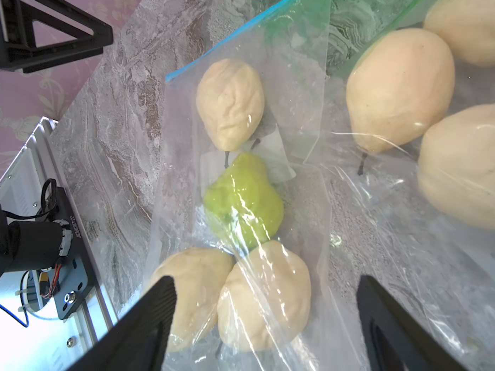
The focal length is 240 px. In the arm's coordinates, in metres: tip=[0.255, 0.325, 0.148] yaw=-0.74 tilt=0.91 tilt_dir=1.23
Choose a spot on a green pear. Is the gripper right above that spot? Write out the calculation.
Green pear: pixel (243, 202)
Going straight down, the gripper lands at: (332, 268)
Gap right in the picture ≈ -0.060 m
Gap up in the picture ≈ 0.049 m
Picture right, in the arm's axes = (cos(yaw), sin(yaw)) = (cos(-0.74), sin(-0.74)) = (0.738, -0.674)
Picture up, in the arm's axes = (-sin(yaw), cos(yaw)) = (0.674, 0.738)
Move = gap right × picture right + gap up × picture up = -0.060 × (0.738, -0.674) + 0.049 × (0.674, 0.738) = (-0.011, 0.077) m
New position = tip + move = (0.255, 0.325) + (-0.011, 0.077) = (0.244, 0.402) m
Distance to move = √((-0.011)² + 0.077²) = 0.078 m
Lined up (within 0.02 m)? 0.078 ≥ 0.02, so no
